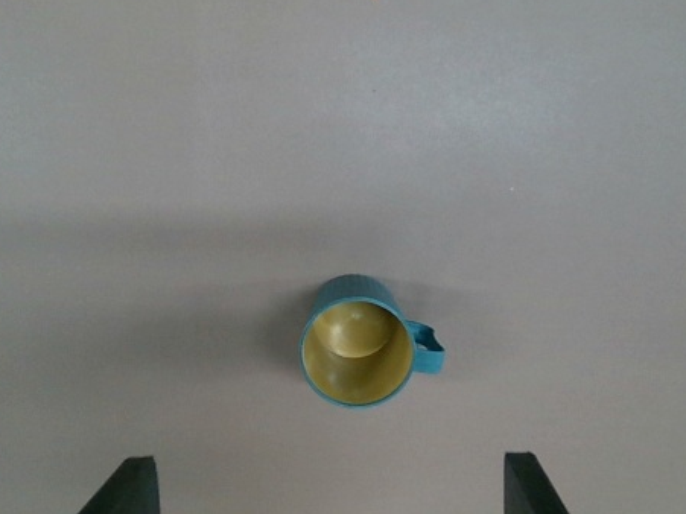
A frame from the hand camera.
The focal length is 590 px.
range to the cup at (359, 358)	502mm
depth at the spot at pixel (131, 6)	465mm
range to the spot at pixel (485, 291)	497mm
distance from camera to the spot at pixel (537, 101)	469mm
the spot at pixel (273, 73) distance from lens	470mm
